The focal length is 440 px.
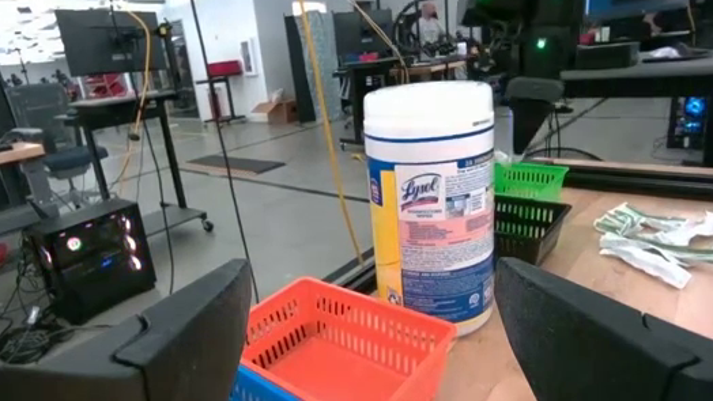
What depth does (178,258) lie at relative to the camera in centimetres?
236.3

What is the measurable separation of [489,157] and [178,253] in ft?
7.767

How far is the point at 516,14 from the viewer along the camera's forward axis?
19.32 inches

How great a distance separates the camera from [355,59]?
458.1 centimetres

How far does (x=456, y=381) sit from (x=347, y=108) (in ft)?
15.722

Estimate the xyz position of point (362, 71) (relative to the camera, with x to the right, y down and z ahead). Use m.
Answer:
(0.052, -1.234, 4.203)

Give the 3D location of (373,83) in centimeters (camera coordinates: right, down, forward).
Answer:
(16.3, -116.8, 440.2)

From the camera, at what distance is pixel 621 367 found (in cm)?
6.8

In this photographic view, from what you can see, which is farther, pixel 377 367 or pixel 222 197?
pixel 222 197

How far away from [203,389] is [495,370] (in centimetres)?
32.7

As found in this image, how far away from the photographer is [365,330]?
36.2cm

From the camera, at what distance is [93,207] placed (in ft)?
6.880

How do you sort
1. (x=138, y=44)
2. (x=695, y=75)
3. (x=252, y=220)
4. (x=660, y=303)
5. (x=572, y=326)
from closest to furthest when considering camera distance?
(x=572, y=326)
(x=660, y=303)
(x=695, y=75)
(x=138, y=44)
(x=252, y=220)

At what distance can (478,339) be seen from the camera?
1.288 feet

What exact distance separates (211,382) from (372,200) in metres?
0.299

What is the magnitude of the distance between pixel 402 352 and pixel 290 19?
230.39 inches

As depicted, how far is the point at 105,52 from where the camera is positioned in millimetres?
2090

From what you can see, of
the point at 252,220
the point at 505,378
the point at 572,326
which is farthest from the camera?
the point at 252,220

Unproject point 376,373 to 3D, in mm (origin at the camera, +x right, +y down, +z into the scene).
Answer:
(15, 139, 355)

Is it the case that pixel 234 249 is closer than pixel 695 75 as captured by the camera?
No

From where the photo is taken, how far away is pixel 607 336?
0.232ft

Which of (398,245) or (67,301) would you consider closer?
(398,245)

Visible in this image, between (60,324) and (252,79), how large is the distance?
4.461 meters
